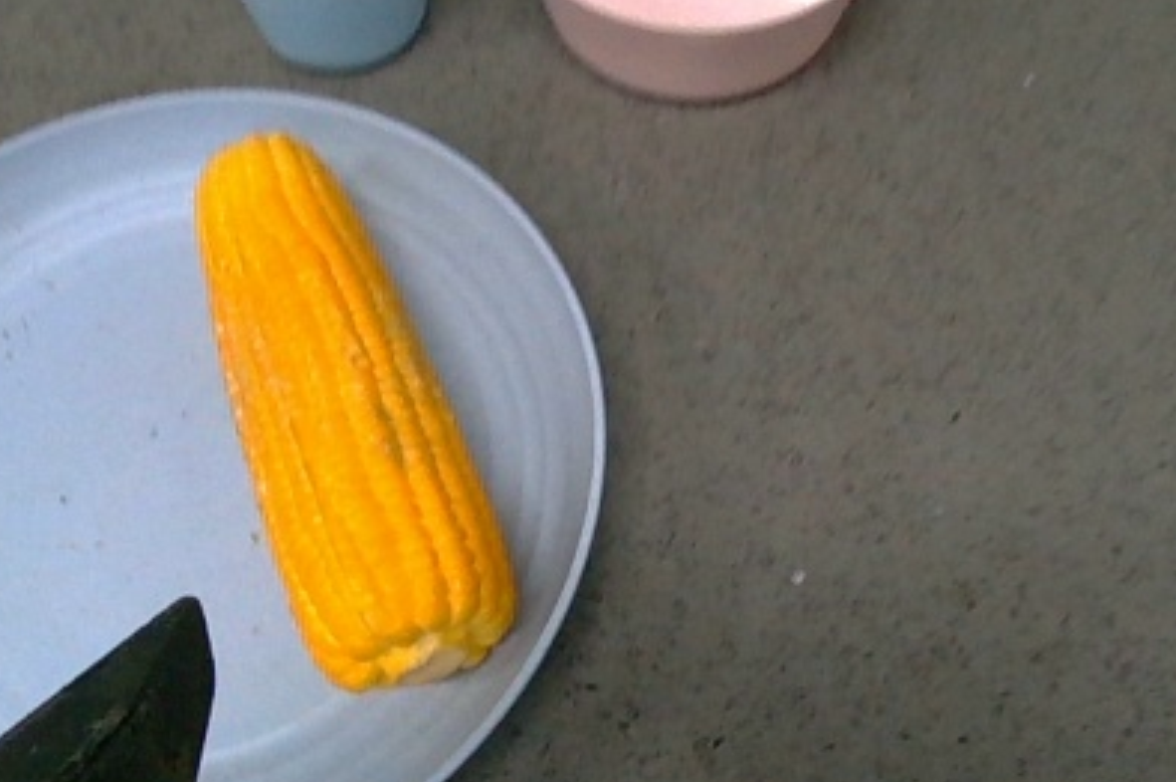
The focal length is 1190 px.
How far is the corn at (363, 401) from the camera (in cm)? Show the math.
Real size ≈ 4.9 cm
Opposite edges: (242, 442), (437, 377)
Size in pixels = √((437 − 242)² + (442 − 377)²) = 206 px
Depth = focal length × real size ÷ size in pixels = 1190 × 4.9 ÷ 206 = 28.3 cm
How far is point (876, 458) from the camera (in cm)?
31.9
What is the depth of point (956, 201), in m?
0.36
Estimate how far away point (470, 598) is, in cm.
25.8
